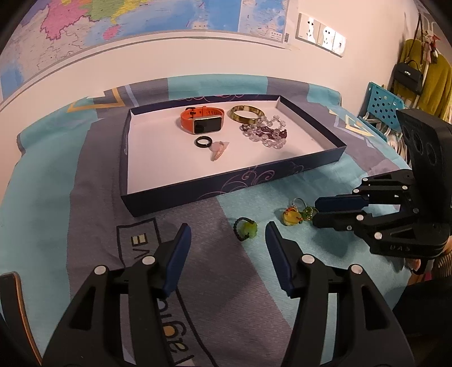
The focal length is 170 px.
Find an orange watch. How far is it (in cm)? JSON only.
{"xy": [197, 120], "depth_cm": 22.3}
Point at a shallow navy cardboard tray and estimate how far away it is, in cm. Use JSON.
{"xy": [157, 199], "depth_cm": 14.0}
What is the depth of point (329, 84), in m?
0.497
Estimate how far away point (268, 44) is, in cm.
33.6
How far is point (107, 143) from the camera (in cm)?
21.2
